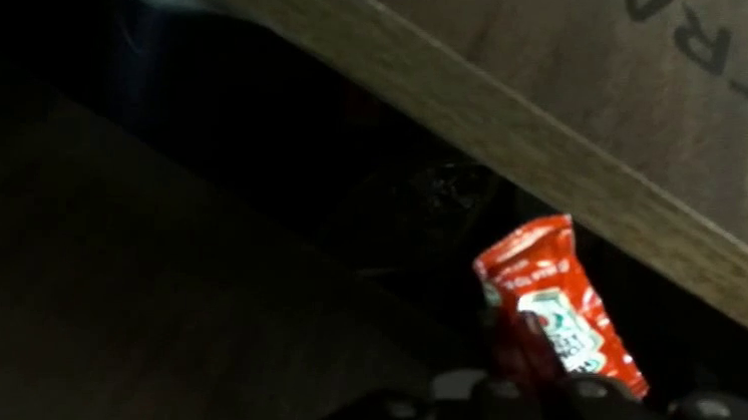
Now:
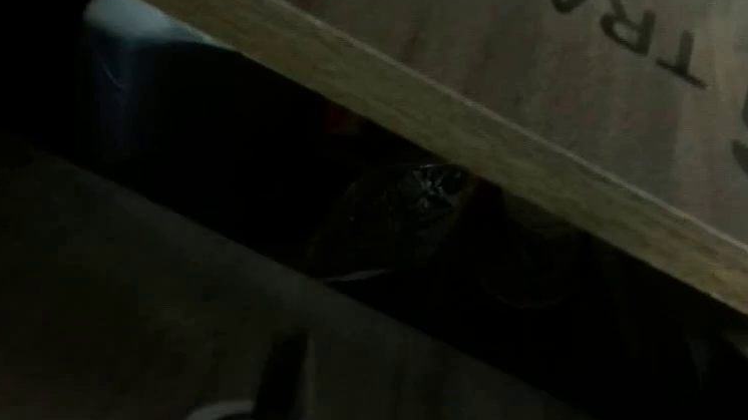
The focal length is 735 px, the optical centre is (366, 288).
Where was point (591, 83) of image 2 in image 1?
[663, 101]
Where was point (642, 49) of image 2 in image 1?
[716, 68]
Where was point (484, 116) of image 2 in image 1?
[551, 127]
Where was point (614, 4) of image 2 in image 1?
[689, 17]
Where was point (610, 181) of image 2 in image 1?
[678, 210]
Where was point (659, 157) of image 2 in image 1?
[730, 188]
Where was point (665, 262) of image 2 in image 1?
[722, 300]
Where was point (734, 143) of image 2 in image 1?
out of view
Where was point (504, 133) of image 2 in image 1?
[570, 147]
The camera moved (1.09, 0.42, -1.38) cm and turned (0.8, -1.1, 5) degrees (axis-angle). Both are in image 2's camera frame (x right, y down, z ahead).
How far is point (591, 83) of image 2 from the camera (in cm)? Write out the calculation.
Same point in image 1: (663, 101)
Lens distortion: small
Corrected for the turn = (663, 101) rotated by (-0.8, 1.1, -5) degrees = (661, 85)
Parallax in x = 661 - 591 = 70 px
Pixels from centre = 661 - 366 = 295 px
Depth = (focal length · move right - pixels from centre · move ahead) / parallax = (735 · 1.09 - 295 · (-1.38)) / 70 = (801.15 - (-407.1)) / 70 = 1208.25 / 70 = 17.3 cm
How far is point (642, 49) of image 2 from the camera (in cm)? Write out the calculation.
Same point in image 1: (716, 68)
Lens distortion: small
Corrected for the turn = (716, 68) rotated by (-0.8, 1.1, -5) degrees = (712, 47)
Parallax in x = 712 - 642 = 70 px
Pixels from centre = 712 - 366 = 346 px
Depth = (focal length · move right - pixels from centre · move ahead) / parallax = (735 · 1.09 - 346 · (-1.38)) / 70 = (801.15 - (-477.48)) / 70 = 1278.63 / 70 = 18.3 cm
